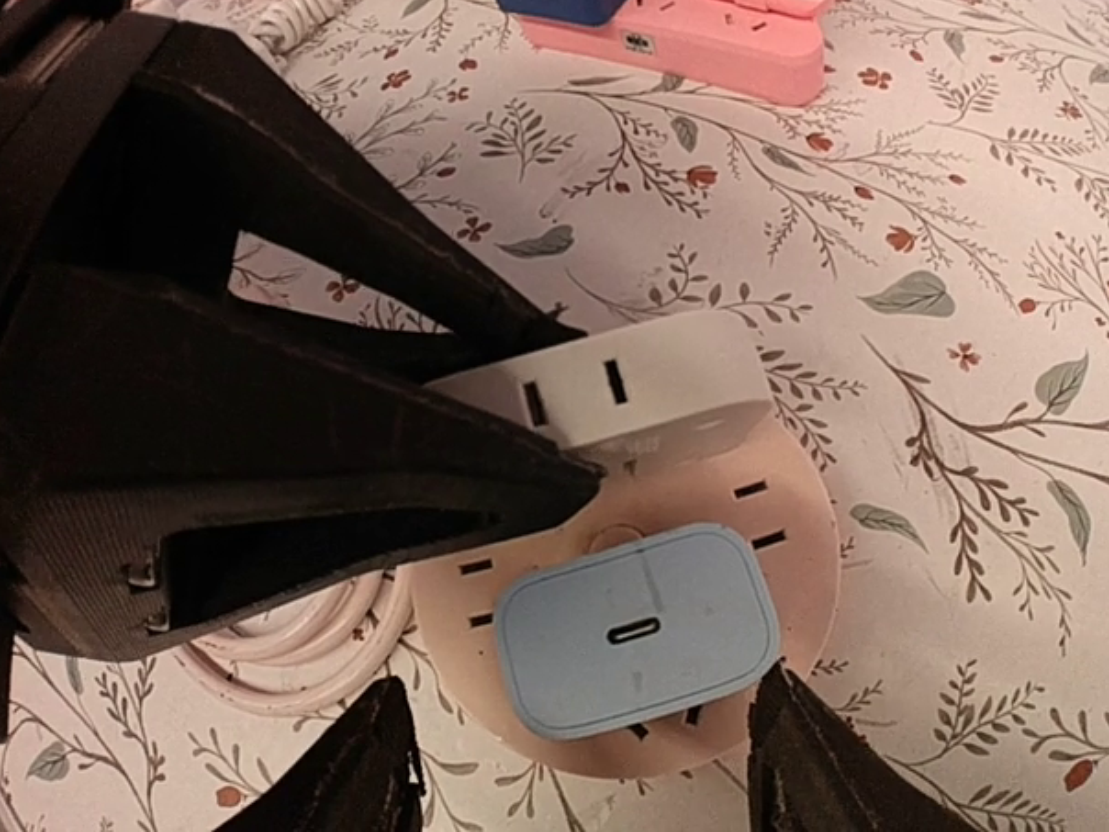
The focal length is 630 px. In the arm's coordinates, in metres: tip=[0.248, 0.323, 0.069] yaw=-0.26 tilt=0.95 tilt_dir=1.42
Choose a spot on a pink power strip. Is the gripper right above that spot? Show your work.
Pink power strip: at (671, 28)
Going straight down, the gripper lands at: (581, 707)
Gap right in the picture ≈ 0.039 m
Gap up in the picture ≈ 0.241 m
Picture right, in the arm's axes = (cos(yaw), sin(yaw)) = (cos(-0.26), sin(-0.26)) = (0.966, -0.257)
Picture up, in the arm's axes = (-sin(yaw), cos(yaw)) = (0.257, 0.966)
Move = gap right * picture right + gap up * picture up = 0.039 * (0.966, -0.257) + 0.241 * (0.257, 0.966) = (0.100, 0.223) m
Target = tip + move = (0.248, 0.323) + (0.100, 0.223) = (0.348, 0.546) m
Distance to move = sqrt(0.100^2 + 0.223^2) = 0.244 m
Lined up (within 0.02 m)? 0.244 >= 0.02, so no
